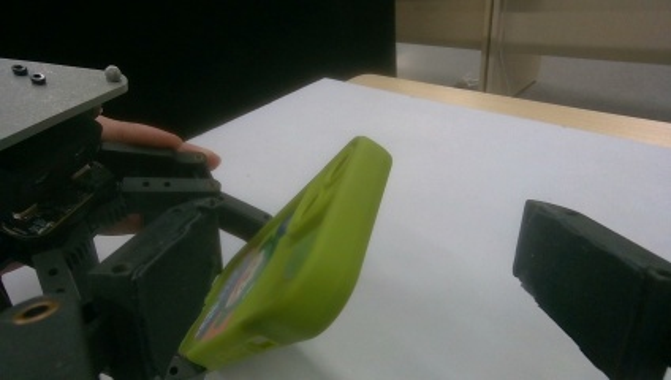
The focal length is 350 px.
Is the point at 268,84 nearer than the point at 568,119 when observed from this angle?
No

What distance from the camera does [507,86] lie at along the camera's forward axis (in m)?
1.717

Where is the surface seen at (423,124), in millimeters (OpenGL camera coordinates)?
(109, 82, -427)

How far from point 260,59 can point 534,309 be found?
3.740 feet

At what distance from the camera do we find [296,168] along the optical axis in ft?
1.274

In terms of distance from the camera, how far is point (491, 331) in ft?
0.670

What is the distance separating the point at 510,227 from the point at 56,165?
0.287 metres

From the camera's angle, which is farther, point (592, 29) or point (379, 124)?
point (592, 29)

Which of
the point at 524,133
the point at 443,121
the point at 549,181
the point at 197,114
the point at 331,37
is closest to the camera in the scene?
the point at 549,181

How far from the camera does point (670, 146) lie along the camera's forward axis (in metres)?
0.341

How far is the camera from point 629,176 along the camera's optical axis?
11.62 inches

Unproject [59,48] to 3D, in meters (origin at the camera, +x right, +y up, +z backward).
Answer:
(-0.581, 0.299, -0.718)

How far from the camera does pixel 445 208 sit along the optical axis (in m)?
0.300

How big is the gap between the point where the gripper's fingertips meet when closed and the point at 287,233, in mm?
28

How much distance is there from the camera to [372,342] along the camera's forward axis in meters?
0.210

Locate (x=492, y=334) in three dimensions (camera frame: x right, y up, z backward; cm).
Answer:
(9.4, -8.6, -20.3)

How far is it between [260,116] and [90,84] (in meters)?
0.403

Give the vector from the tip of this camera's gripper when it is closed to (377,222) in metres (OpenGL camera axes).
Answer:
(0.028, -0.021, -0.187)

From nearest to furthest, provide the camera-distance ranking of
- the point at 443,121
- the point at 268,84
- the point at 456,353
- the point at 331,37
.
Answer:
the point at 456,353 → the point at 443,121 → the point at 268,84 → the point at 331,37

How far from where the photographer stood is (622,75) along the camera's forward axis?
185.4cm

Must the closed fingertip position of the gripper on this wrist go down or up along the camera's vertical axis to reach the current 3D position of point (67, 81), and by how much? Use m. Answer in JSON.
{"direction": "up", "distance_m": 0.048}

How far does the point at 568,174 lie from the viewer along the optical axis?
309 millimetres

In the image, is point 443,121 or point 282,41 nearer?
point 443,121

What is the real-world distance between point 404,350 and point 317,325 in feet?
0.475

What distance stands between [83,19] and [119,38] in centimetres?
7.7

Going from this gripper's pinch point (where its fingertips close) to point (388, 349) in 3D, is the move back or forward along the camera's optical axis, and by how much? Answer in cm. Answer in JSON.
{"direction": "forward", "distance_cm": 9.3}

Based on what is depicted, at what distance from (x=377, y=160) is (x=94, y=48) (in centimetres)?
91.5
